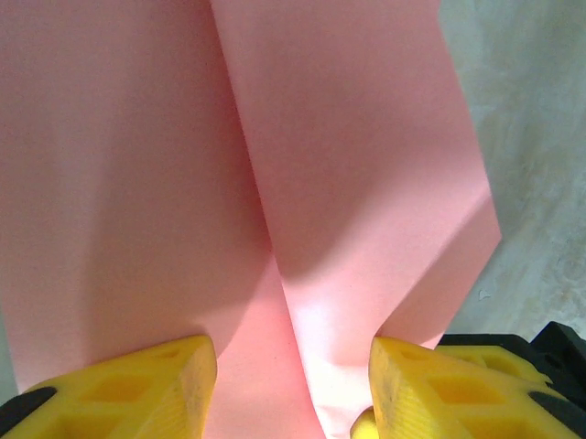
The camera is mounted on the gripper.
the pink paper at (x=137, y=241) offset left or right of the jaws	0.031 m to the left.
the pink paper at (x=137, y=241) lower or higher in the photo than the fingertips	Higher.
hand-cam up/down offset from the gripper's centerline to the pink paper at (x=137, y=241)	0.036 m up.
